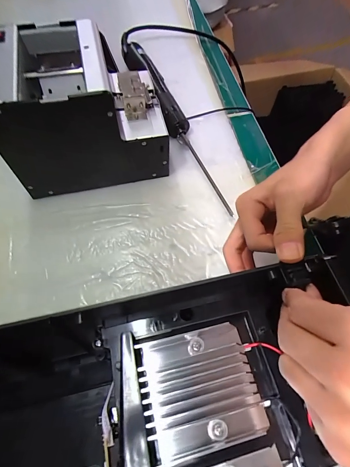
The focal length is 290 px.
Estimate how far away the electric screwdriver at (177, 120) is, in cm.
42.6
